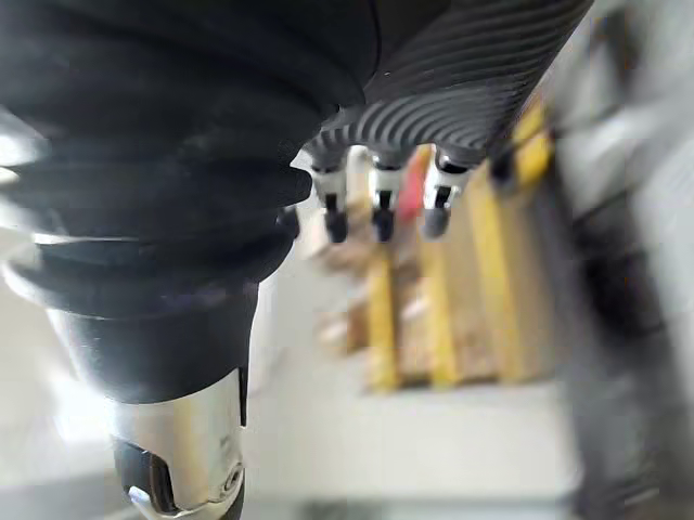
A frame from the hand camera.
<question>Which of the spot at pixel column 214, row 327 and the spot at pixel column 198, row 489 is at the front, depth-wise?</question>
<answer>The spot at pixel column 214, row 327.</answer>
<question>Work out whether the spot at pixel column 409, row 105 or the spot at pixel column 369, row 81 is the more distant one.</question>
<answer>The spot at pixel column 409, row 105.</answer>
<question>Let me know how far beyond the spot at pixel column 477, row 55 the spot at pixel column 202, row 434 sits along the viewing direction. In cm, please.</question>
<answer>4.3 centimetres.</answer>
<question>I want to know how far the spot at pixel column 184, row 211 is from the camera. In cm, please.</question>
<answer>6.4 centimetres.</answer>
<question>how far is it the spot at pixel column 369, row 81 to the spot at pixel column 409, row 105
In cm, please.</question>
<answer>3.9 centimetres.</answer>
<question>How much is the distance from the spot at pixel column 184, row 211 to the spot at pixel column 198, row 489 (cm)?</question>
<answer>14.7 centimetres.</answer>
